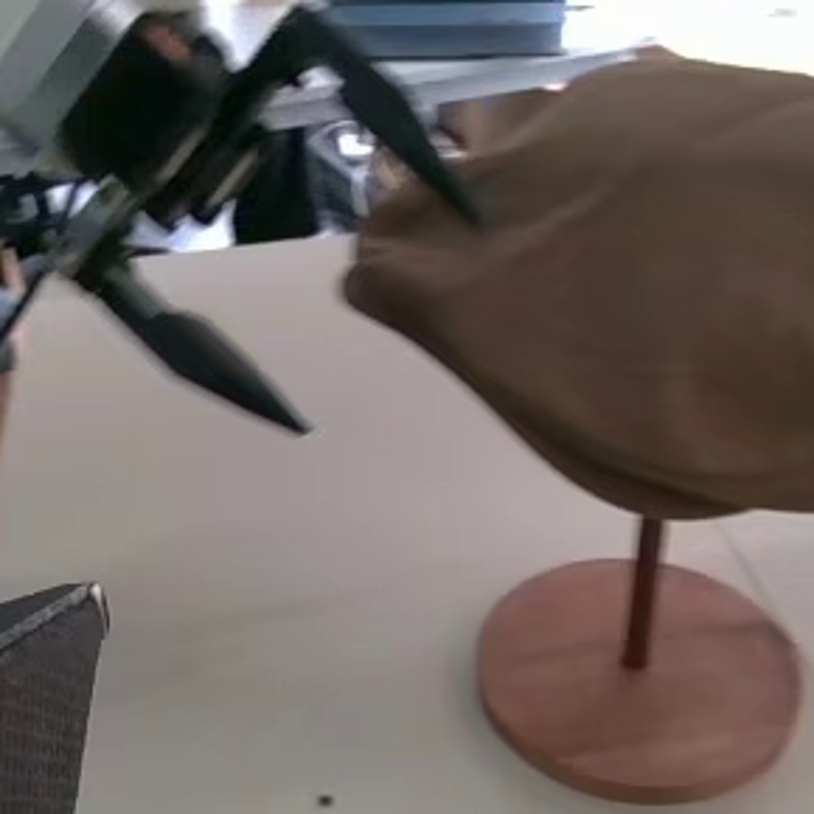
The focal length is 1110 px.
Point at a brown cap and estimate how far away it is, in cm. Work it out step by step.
Position in the image: (725, 298)
Endpoints: (601, 494), (794, 76)
Size in the image = √((794 - 601)² + (494 - 76)²) = 460 px
Real size ≈ 14.2 cm
Depth = focal length × real size / size in the image = 1110 × 14.2 / 460 = 34.3 cm
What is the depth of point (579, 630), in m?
0.501
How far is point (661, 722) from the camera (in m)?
0.458
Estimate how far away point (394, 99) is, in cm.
33.5
